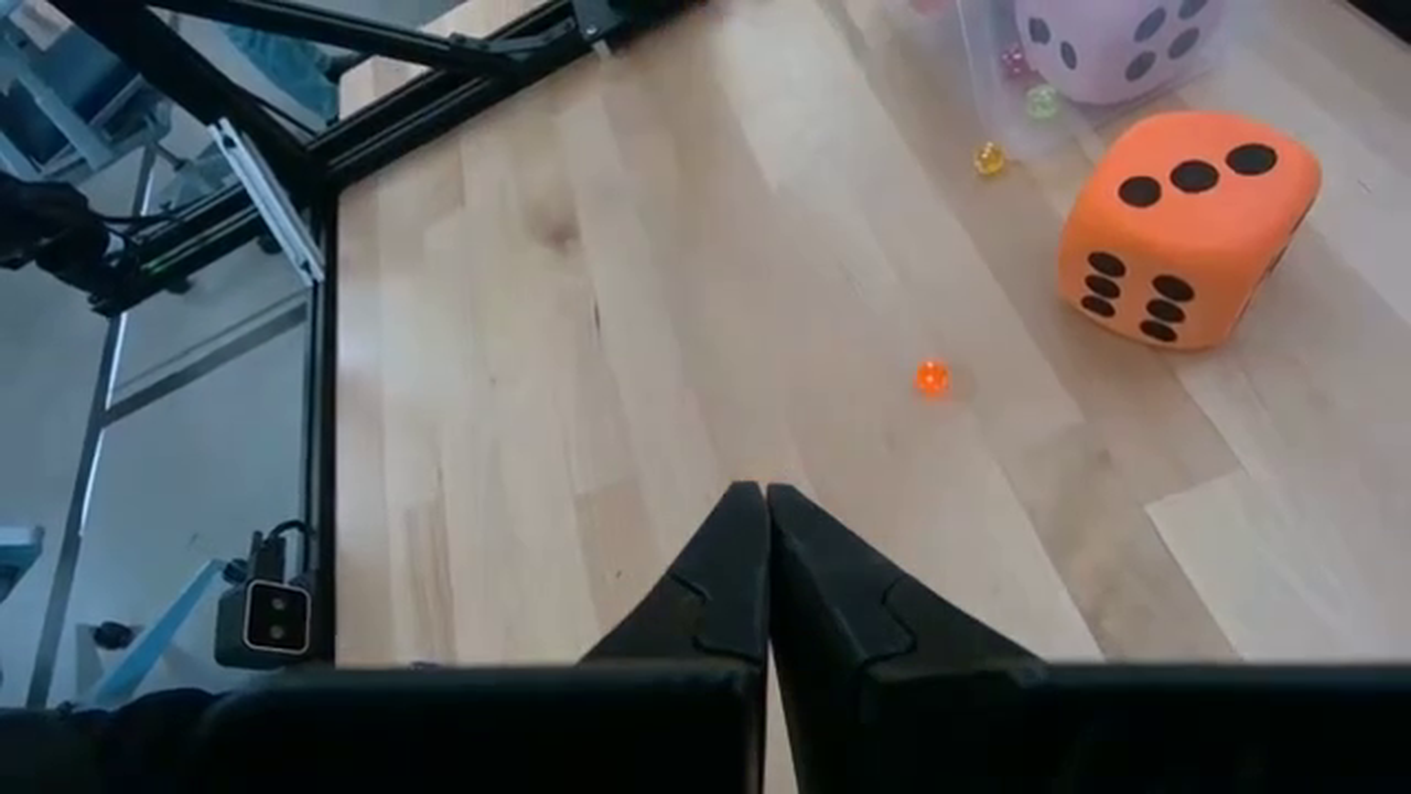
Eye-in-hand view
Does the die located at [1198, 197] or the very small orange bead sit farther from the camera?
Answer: very small orange bead
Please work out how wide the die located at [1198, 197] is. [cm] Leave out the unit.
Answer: 8.1
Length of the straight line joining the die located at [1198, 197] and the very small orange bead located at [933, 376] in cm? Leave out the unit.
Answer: 14.2
